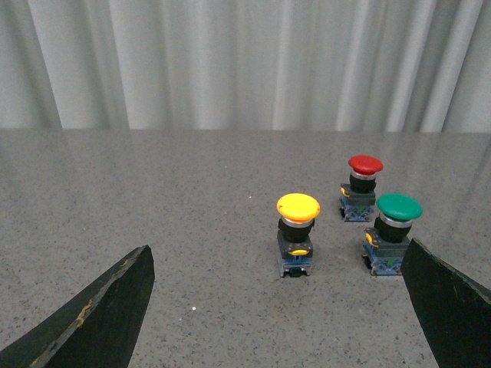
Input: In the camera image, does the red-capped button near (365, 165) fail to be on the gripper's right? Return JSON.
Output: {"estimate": "no"}
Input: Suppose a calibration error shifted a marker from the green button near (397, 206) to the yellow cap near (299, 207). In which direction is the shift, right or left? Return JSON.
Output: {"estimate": "left"}
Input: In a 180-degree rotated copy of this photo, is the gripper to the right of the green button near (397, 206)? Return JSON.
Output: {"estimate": "yes"}
